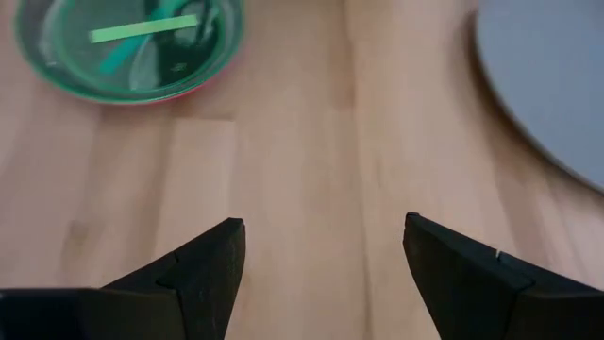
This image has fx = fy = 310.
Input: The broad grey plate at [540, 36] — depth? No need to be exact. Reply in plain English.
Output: The distance between the lens and the broad grey plate at [540, 36] is 300mm.
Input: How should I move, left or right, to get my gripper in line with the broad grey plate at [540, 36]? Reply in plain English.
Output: To center on the broad grey plate at [540, 36], the arm must translate right.
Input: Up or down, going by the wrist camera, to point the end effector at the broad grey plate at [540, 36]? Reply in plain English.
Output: In the wrist camera image, pointing straight at the broad grey plate at [540, 36] requires the gripper to move up.
